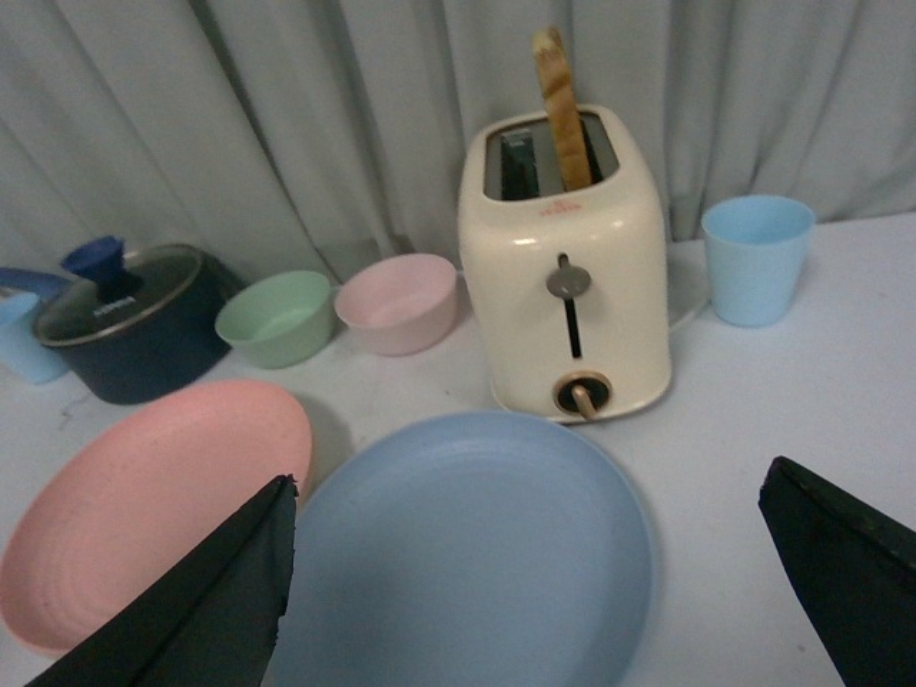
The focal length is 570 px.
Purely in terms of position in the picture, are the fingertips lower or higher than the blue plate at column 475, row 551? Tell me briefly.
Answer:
In the picture, the fingertips appear higher than the blue plate at column 475, row 551.
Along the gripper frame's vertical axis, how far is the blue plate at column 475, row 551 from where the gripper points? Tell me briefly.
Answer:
It's 8.4 in down.
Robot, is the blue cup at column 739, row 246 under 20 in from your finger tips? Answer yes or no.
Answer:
Yes.
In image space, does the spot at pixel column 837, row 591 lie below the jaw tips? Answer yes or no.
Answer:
Yes.
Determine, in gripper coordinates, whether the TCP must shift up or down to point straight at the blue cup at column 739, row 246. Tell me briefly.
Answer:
It's down in the gripper's frame.
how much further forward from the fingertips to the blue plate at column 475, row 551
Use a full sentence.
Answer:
The fingertips would come level with the blue plate at column 475, row 551 after a forward move of 6.5 in.
